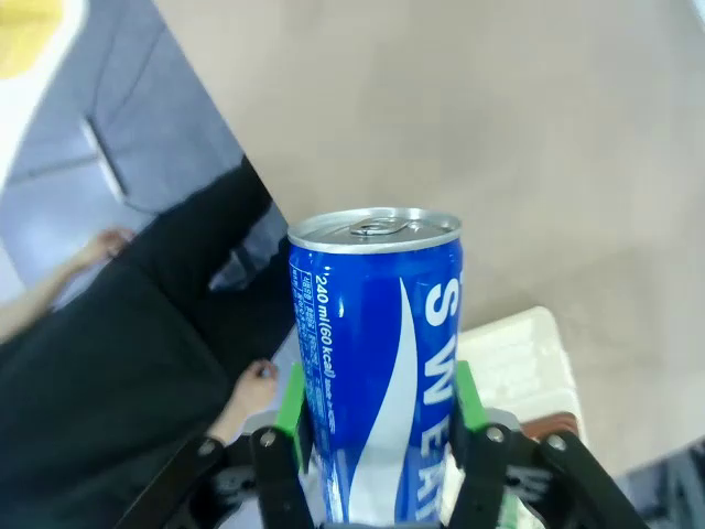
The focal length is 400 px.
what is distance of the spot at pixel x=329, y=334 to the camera 0.101 meters
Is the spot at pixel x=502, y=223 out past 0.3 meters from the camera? yes
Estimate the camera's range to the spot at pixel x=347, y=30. 0.393 meters
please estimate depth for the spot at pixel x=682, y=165 0.331 meters
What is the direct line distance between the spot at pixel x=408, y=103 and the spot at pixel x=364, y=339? 0.373 meters
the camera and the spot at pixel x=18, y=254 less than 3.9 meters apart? yes
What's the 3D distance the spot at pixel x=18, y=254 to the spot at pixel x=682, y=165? 3.424 meters
